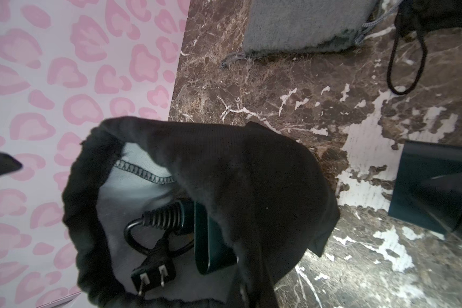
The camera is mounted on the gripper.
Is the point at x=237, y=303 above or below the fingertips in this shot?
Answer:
below
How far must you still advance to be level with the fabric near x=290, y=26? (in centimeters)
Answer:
24.7 cm
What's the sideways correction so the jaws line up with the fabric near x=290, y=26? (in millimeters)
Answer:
right by 57 mm
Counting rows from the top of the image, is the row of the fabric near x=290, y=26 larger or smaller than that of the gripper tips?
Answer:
smaller
